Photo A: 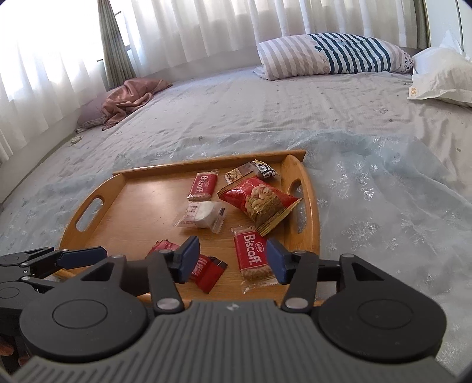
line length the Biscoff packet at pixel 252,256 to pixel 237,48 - 146.0 centimetres
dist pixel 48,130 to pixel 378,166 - 142.3 centimetres
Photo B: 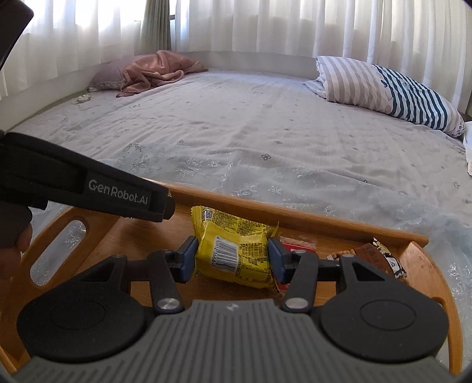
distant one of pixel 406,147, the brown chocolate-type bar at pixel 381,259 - pixel 406,147
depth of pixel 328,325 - 4.5 centimetres
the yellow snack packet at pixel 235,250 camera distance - 13.0 centimetres
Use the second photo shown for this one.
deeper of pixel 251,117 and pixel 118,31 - pixel 118,31
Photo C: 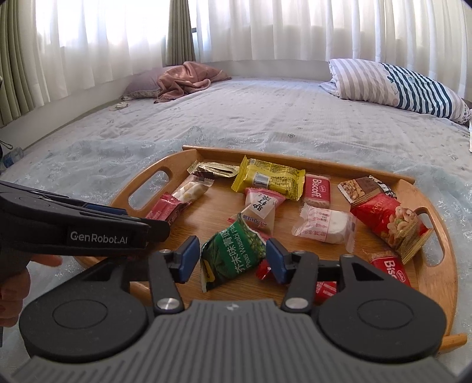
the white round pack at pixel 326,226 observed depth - 18.5 centimetres
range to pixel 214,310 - 5.4 centimetres
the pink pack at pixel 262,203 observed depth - 20.8 centimetres
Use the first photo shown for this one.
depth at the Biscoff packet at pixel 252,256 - 20.8 centimetres
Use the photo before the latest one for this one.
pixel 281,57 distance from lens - 115.1 centimetres
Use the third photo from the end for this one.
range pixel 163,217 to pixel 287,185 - 17.2 centimetres
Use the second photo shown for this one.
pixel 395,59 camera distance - 88.8 centimetres
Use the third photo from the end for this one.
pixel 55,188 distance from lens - 46.6 centimetres
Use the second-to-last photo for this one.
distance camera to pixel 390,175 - 31.5 centimetres
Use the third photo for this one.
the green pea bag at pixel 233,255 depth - 16.6 centimetres
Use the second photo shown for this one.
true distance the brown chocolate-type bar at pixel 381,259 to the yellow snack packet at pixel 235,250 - 12.8 centimetres
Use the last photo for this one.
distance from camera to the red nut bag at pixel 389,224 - 16.5 centimetres
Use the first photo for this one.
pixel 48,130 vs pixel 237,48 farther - pixel 237,48
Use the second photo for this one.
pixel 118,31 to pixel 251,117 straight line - 106.4 centimetres
